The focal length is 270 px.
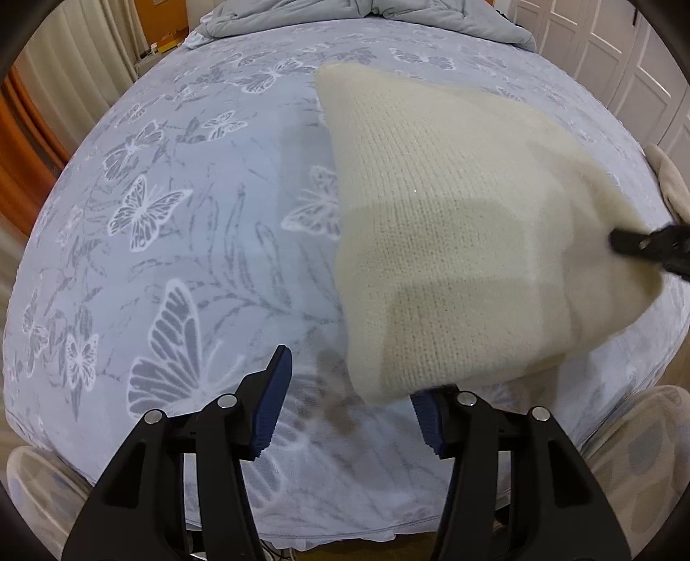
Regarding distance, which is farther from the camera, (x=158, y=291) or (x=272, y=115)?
(x=272, y=115)

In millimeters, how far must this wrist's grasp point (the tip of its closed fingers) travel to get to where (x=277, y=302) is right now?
61

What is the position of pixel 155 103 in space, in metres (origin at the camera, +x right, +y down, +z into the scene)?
(-0.389, -0.366, 0.348)

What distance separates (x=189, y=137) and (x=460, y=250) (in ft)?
1.12

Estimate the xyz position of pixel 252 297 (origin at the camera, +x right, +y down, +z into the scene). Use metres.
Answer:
(-0.061, 0.011, 0.171)

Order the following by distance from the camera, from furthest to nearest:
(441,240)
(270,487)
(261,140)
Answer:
(261,140), (270,487), (441,240)

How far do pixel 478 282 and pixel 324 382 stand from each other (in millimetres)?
103

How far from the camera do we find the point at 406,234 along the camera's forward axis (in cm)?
9.4

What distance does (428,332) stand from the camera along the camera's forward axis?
0.274 feet

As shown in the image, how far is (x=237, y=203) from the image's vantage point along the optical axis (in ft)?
0.68

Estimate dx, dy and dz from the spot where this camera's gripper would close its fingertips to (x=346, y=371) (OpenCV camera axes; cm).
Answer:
(0.1, 1.8, 2.0)

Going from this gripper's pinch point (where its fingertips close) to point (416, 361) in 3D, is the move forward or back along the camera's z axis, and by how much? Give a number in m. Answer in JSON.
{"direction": "back", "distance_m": 0.048}

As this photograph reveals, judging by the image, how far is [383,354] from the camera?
87mm

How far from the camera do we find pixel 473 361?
0.262 ft

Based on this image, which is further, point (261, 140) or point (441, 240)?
point (261, 140)

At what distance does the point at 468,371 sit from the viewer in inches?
3.18

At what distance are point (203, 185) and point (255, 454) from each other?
0.24 metres

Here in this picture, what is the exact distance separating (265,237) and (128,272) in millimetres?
138

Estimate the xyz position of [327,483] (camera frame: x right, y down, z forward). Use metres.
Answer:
(-0.010, 0.118, 0.123)

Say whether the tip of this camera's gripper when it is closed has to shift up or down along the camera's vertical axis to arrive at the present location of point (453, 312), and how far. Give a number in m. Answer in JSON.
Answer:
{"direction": "up", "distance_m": 0.024}

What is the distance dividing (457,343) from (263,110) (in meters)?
0.34

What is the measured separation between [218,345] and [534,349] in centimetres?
17.4

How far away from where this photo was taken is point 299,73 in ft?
1.09

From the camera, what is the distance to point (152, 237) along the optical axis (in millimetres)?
196

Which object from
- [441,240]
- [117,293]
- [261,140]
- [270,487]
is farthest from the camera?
[261,140]

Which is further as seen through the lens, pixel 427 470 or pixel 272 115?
pixel 272 115

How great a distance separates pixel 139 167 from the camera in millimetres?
247
